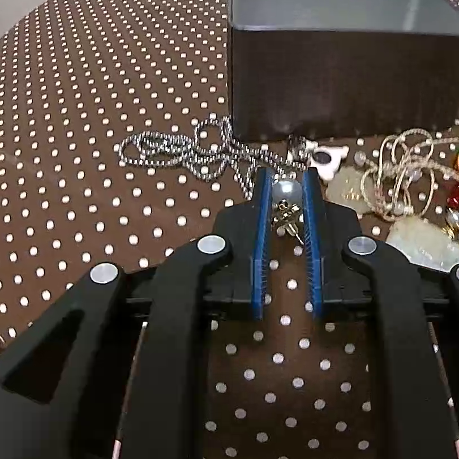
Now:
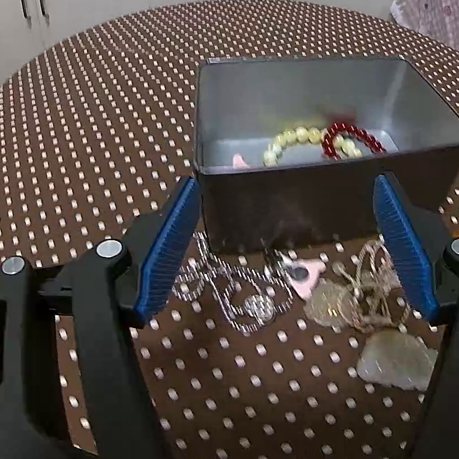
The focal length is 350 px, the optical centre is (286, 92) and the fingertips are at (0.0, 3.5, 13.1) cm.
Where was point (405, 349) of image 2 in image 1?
[430, 238]
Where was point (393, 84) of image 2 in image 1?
[414, 1]
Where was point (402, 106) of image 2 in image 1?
[423, 22]
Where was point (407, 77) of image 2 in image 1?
out of view
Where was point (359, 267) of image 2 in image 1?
[380, 159]
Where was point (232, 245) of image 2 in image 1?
[255, 134]
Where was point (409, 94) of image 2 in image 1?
[429, 7]
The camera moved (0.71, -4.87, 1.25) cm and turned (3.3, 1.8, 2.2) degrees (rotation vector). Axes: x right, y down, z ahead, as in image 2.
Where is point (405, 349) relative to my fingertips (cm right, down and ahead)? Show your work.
In image 1: (430, 238)
Lens distortion: too large to triangulate
Estimated depth: about 12.1 cm
Right of the camera: about 5.4 cm
Down from the camera: about 11.7 cm
From the fingertips = (right, down, depth) - fingertips = (5.4, 11.7, 12.1) - (0.0, 3.5, 13.1) = (5.4, 8.2, -1.0) cm
Between the fingers? no
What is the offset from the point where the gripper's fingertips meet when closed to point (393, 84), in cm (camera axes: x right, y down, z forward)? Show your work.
In image 1: (414, 1)
Lens distortion: too large to triangulate
Estimated depth: about 23.9 cm
Right of the camera: about 7.5 cm
Down from the camera: about -0.6 cm
From the fingertips = (right, down, depth) - fingertips = (7.5, -0.6, 23.9) - (0.0, 3.5, 13.1) = (7.5, -4.1, 10.8) cm
Between the fingers? no
